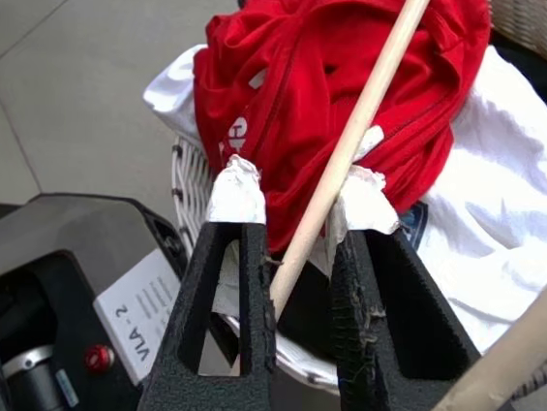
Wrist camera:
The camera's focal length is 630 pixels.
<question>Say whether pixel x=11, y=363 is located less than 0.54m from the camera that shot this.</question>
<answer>no</answer>
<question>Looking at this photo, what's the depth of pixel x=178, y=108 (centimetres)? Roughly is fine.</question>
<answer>57cm</answer>
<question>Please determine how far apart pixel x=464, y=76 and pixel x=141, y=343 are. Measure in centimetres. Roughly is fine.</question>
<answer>40cm</answer>
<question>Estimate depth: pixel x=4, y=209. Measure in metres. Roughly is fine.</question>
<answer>0.80m</answer>
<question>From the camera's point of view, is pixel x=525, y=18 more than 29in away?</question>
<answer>no</answer>
